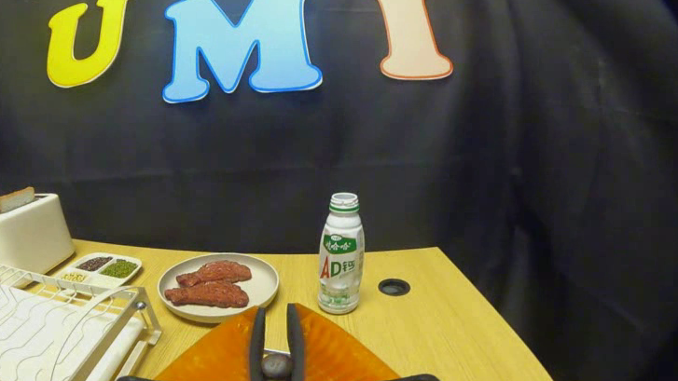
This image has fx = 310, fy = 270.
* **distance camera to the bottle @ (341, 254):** 38.2 cm
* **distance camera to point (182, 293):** 39.7 cm
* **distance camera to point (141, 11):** 48.4 cm
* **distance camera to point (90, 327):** 27.7 cm
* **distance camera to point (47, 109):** 48.1 cm
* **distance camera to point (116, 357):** 22.9 cm
